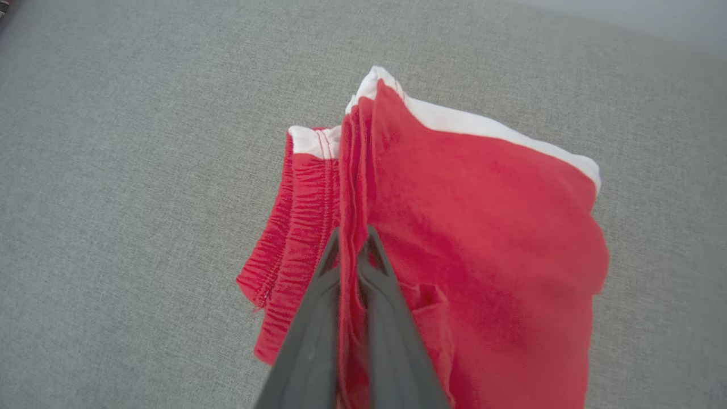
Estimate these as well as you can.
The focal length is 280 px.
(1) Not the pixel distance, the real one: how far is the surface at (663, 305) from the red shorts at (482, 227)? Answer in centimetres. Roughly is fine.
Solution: approx. 12 centimetres
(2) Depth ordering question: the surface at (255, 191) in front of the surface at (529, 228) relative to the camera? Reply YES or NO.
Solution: NO
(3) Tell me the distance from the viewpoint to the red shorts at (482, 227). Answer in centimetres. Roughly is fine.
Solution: approx. 14 centimetres
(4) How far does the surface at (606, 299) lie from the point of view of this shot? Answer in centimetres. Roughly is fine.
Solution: approx. 15 centimetres
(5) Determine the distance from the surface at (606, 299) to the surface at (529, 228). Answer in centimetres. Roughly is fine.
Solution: approx. 6 centimetres
